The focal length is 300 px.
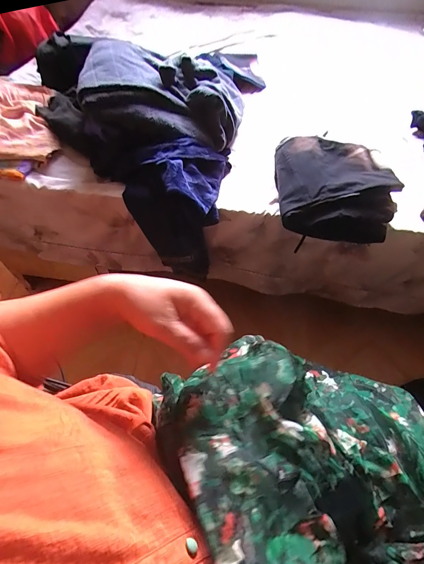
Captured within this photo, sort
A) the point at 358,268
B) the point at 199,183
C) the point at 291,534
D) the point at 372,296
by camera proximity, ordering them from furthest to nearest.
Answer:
the point at 372,296, the point at 358,268, the point at 199,183, the point at 291,534

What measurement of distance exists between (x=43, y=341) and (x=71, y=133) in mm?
553

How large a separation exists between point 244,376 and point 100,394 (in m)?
0.196

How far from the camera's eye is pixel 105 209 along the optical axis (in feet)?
2.087

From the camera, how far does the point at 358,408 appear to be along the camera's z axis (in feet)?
1.332

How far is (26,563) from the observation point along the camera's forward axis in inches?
6.39

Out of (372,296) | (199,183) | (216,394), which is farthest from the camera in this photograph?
(372,296)

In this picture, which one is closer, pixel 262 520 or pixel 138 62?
pixel 262 520

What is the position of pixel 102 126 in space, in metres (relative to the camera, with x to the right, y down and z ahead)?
(-0.232, -0.329, 0.630)

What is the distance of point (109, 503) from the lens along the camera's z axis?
22.1cm

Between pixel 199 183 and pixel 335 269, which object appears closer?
pixel 199 183

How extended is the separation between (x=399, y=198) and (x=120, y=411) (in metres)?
0.667

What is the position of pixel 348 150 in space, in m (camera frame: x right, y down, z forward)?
(0.302, -0.292, 0.659)

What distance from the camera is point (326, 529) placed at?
29.1 centimetres

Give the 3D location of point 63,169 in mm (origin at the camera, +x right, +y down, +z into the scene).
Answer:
(-334, -253, 671)

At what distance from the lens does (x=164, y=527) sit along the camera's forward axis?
0.257 m

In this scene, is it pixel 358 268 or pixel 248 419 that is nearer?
pixel 248 419

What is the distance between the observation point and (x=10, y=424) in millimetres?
203

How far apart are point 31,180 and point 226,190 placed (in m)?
0.419

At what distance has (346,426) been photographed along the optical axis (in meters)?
0.391

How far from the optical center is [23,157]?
0.629m

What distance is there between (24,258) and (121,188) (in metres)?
0.387

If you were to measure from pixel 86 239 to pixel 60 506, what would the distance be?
2.072 ft
